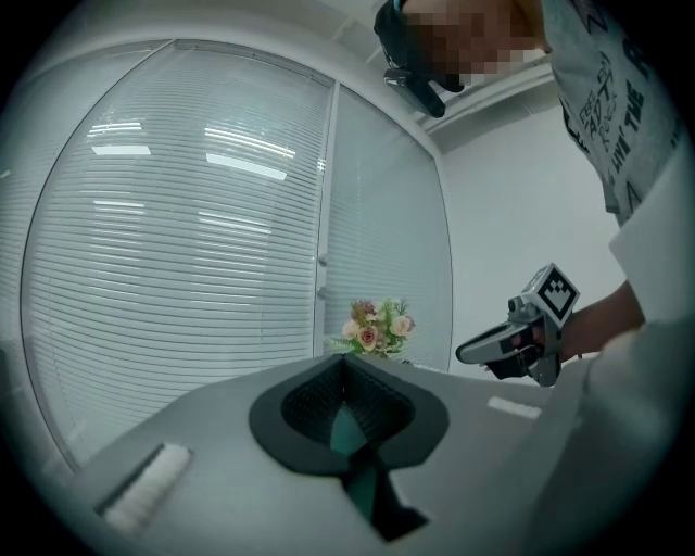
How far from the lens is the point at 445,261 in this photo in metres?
1.13

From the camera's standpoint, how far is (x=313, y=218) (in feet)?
1.80

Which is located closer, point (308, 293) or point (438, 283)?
point (308, 293)

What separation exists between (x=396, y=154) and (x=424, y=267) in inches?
30.15

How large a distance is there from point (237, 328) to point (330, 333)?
294 millimetres

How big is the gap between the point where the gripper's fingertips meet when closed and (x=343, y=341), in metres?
0.25

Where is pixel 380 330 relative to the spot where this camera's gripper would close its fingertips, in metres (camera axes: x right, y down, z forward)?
(0.063, 0.059, 0.212)

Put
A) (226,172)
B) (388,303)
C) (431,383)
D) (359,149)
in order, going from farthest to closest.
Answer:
(359,149) > (226,172) > (388,303) > (431,383)

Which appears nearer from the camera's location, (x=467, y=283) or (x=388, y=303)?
(x=388, y=303)

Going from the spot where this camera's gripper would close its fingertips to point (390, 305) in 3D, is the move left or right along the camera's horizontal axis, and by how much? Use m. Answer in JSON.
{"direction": "right", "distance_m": 0.090}

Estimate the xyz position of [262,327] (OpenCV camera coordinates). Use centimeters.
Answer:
(-23.9, 14.8, 42.8)

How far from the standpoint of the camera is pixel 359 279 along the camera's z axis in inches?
25.02

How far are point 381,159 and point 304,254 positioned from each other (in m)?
0.75

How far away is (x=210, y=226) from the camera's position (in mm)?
364

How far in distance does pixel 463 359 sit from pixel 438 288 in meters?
0.94

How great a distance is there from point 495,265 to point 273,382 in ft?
4.79

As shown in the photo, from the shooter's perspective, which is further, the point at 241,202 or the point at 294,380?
the point at 241,202

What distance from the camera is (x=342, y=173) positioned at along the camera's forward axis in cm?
63.7

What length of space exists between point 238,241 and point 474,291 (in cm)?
144.9

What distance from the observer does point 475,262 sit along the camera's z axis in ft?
3.56

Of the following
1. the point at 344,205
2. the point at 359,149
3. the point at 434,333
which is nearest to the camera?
the point at 344,205

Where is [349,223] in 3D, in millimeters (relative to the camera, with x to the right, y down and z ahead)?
(13, -209, 630)

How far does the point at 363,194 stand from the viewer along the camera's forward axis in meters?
0.69

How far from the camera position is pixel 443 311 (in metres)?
1.04

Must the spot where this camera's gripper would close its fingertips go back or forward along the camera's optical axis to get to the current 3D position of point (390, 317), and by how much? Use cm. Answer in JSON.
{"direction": "forward", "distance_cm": 21.5}

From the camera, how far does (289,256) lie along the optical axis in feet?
1.62

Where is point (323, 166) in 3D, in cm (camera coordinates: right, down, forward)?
(-9.1, -43.9, 58.3)
